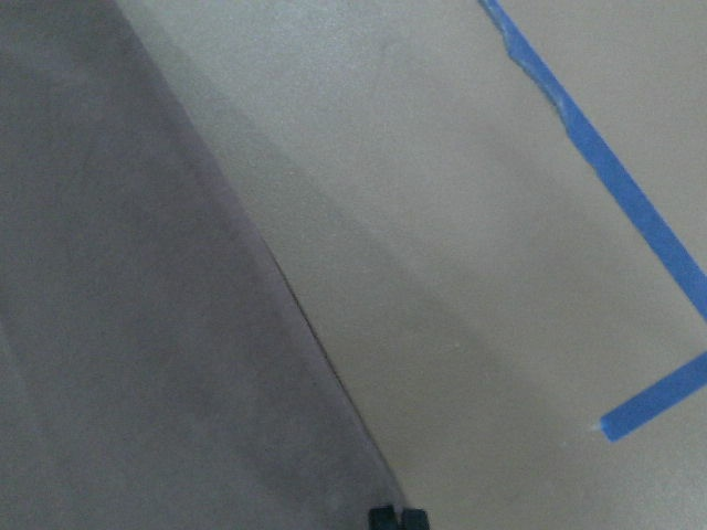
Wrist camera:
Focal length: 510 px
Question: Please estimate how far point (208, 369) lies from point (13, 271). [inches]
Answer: 4.1 inches

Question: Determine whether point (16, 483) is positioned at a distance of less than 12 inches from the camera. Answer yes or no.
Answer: Yes

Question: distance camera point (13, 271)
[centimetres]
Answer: 22.6 centimetres

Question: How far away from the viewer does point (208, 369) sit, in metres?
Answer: 0.203 metres

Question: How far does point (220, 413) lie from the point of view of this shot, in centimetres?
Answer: 19.9 centimetres

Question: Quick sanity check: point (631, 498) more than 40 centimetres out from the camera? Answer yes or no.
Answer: No

